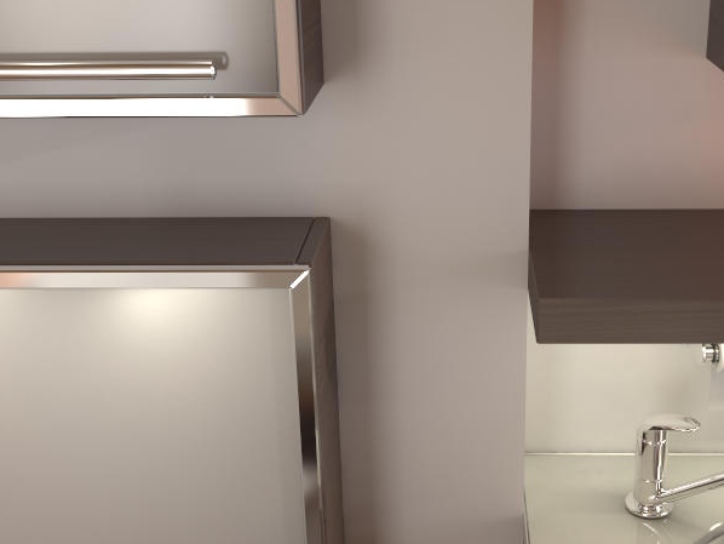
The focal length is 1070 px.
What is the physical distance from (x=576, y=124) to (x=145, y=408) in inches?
24.0

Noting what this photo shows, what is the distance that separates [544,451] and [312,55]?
68 cm

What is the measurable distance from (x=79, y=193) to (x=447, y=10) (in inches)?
18.2

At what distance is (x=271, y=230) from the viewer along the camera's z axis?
46.5 inches

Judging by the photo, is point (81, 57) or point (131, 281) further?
point (131, 281)

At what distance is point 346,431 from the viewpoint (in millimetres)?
1319

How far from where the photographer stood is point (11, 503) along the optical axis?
1.20 metres

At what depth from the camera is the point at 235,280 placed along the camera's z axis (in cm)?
108

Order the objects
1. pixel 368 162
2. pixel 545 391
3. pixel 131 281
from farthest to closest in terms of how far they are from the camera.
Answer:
pixel 545 391 → pixel 368 162 → pixel 131 281

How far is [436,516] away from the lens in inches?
53.2

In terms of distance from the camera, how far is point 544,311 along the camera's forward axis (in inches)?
42.5

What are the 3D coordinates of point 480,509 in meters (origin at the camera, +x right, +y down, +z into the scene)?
(0.15, 0.30, 1.34)

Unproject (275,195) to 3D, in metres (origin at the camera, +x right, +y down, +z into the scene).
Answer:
(-0.10, -0.09, 1.22)

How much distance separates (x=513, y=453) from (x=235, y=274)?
45 centimetres

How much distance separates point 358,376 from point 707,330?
421 millimetres

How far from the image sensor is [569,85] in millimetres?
1292

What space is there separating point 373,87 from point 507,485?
52 centimetres

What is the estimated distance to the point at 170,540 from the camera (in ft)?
3.95

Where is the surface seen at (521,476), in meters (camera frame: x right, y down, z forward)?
(0.20, 0.25, 1.32)

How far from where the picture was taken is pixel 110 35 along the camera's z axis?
39.7 inches

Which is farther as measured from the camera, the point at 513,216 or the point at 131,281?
the point at 513,216

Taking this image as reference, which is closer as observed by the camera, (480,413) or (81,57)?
(81,57)

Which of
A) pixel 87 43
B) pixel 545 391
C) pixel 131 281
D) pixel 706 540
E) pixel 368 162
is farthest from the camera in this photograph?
pixel 545 391
